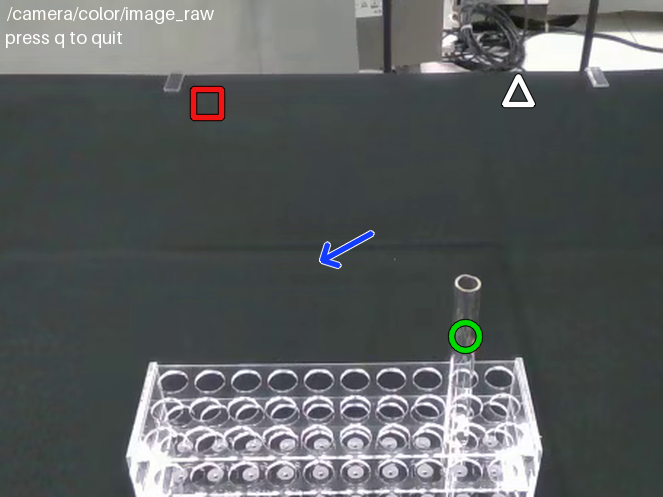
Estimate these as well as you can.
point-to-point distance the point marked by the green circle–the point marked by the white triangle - 56cm
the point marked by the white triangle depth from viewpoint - 104cm
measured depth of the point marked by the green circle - 55cm
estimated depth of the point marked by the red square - 102cm
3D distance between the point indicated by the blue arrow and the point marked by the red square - 31cm
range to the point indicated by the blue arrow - 79cm
